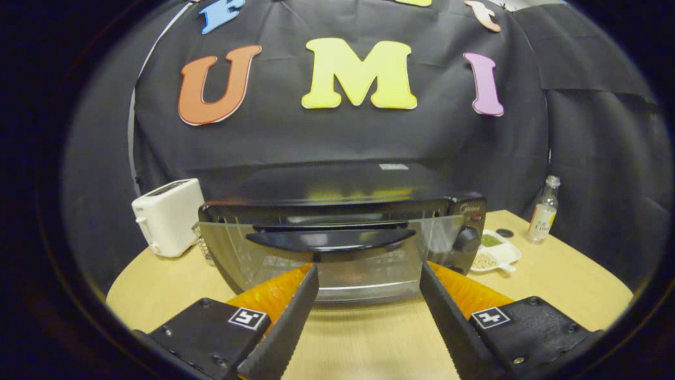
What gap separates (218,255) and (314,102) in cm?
51.5

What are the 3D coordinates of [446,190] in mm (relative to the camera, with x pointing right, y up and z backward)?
(129, -1, -222)

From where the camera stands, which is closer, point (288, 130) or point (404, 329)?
point (404, 329)

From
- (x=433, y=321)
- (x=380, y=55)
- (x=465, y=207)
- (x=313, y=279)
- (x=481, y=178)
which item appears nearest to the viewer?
(x=313, y=279)

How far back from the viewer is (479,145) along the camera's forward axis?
58.4 centimetres

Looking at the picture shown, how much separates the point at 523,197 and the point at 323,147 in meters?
0.88

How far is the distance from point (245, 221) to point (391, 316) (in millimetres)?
249

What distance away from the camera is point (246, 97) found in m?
0.52

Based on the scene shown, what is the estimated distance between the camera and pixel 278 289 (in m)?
0.11

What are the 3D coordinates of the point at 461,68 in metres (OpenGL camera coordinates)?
(0.419, 0.508, -0.508)

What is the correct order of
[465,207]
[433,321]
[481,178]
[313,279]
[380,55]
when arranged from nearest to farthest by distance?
[313,279] → [465,207] → [433,321] → [380,55] → [481,178]

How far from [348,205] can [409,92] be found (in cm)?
54.8

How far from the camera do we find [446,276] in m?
0.11

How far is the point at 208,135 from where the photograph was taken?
21.06 inches

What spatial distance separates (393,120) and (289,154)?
0.33m

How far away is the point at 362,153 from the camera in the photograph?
1.924 feet

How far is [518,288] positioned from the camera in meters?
0.22

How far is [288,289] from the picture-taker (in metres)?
0.11

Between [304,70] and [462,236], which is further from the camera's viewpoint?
[304,70]

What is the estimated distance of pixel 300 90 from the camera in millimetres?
538

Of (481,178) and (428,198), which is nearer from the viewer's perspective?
(428,198)

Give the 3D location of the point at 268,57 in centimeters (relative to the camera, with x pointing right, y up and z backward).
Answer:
(-24.4, 47.5, -49.4)

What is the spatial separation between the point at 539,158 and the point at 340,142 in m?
0.89
